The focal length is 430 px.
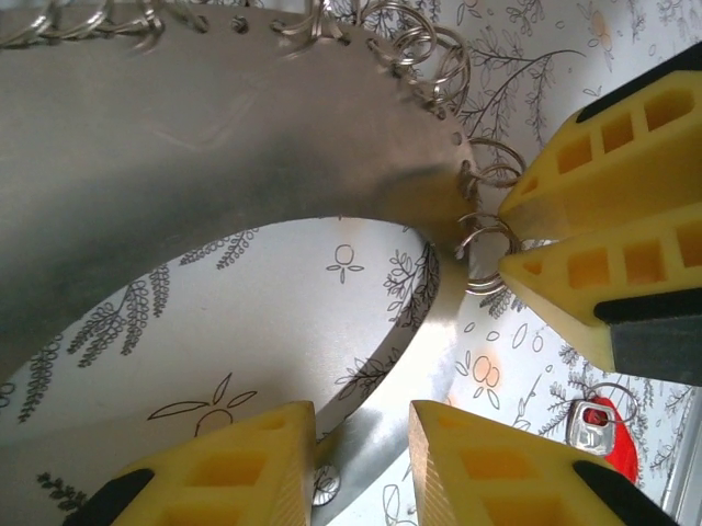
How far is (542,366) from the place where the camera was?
160 millimetres

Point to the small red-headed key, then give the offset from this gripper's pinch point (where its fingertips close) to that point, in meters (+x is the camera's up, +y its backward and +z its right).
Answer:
(612, 447), offset (-0.041, -0.080, 0.104)

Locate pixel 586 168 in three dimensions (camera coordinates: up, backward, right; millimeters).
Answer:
(26, -115, 63)

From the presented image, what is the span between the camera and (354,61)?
0.119 meters

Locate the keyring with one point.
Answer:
[316,24]

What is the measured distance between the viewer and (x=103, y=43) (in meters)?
0.085

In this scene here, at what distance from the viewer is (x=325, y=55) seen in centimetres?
11.3

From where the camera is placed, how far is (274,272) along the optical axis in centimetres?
10.3

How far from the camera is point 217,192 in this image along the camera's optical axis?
9.5 cm

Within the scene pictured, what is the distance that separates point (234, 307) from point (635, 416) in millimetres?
198

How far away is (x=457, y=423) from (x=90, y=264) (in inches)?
2.96

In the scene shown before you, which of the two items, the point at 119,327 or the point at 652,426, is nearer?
the point at 119,327

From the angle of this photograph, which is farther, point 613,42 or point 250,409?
point 613,42

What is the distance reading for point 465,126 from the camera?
14.5 centimetres

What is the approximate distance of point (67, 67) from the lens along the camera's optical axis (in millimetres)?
81

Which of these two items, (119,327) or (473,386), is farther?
(473,386)

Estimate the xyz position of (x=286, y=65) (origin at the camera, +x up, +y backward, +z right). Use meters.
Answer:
(0.050, -0.107, -0.017)

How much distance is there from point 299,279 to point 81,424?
0.054 meters

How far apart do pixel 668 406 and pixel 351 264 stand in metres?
0.205
